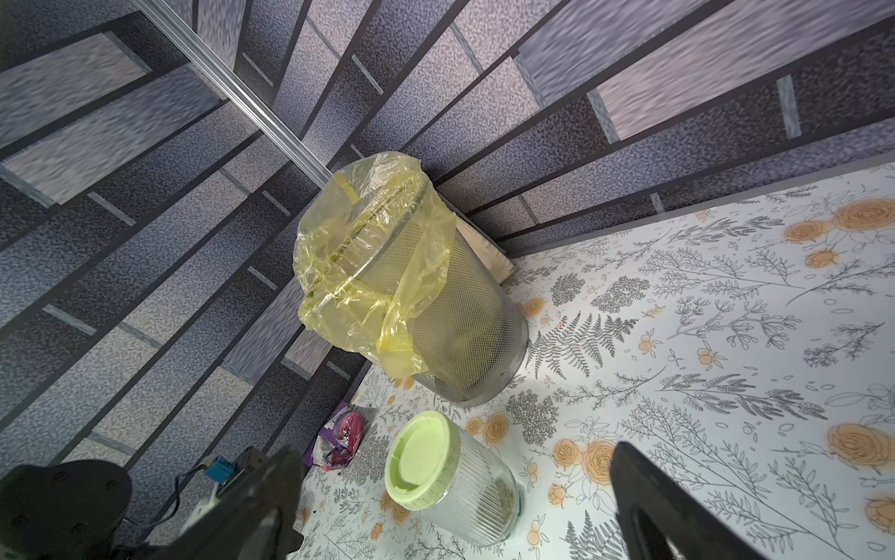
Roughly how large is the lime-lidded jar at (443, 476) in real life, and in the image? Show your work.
Physical span ≈ 14.5 cm
Edge pixels: (395, 438), (511, 530)
Span in pixels = √((511 − 395)² + (530 − 438)²) = 148 px
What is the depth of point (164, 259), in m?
0.603
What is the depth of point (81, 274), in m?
0.532
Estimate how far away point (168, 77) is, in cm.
63.8
